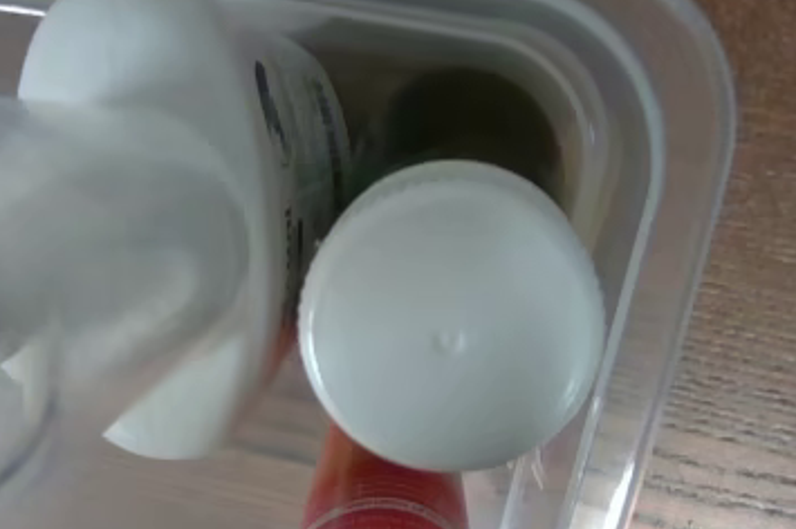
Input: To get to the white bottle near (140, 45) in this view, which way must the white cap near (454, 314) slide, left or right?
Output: left
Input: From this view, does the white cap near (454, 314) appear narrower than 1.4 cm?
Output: No
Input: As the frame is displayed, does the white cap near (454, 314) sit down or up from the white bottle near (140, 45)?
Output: down
